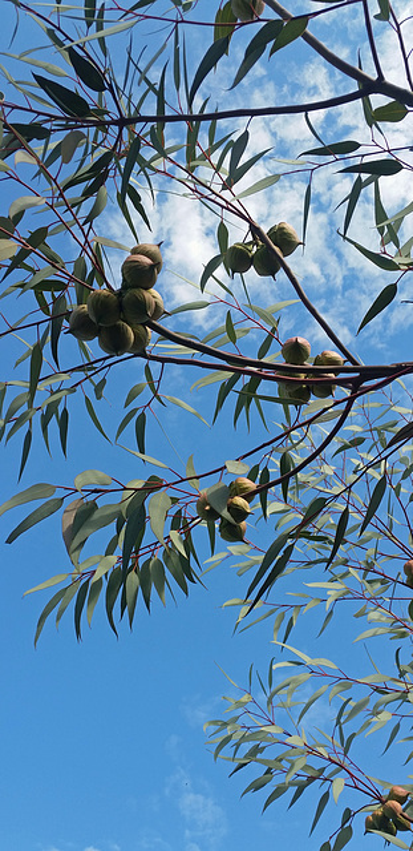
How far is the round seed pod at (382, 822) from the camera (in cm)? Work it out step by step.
Edge pixels: (364, 829), (396, 829)
Physical size ≈ 10.1 cm
Size in pixels = 396 − 364 = 32 px
Focal length ≈ 700 px
Distance = focal length × physical size / size in pixels = 700 × 10.1 / 32 = 220.9 cm
